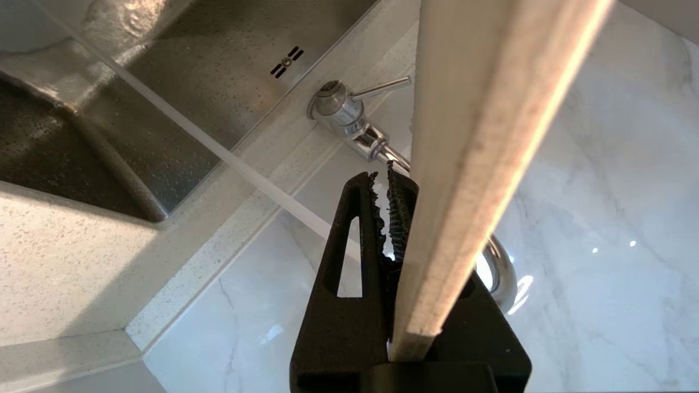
### How far away from the viewer does point 83,233 sit?
(A) 51.3 centimeters (B) 34.5 centimeters (C) 76.4 centimeters
(B) 34.5 centimeters

### Give me the depth of point 346,159.
(A) 121.0 centimeters (B) 258.3 centimeters (C) 56.7 centimeters (D) 26.5 centimeters
(C) 56.7 centimeters

### In this image, which is closer: point 11,378 or point 281,339?
(A) point 11,378 (B) point 281,339
(A) point 11,378

### how far is it point 346,159 to point 676,18
(A) 26.9 centimeters (B) 56.3 centimeters
(B) 56.3 centimeters

### depth of point 308,173
(A) 89.9 centimeters (B) 56.9 centimeters
(B) 56.9 centimeters

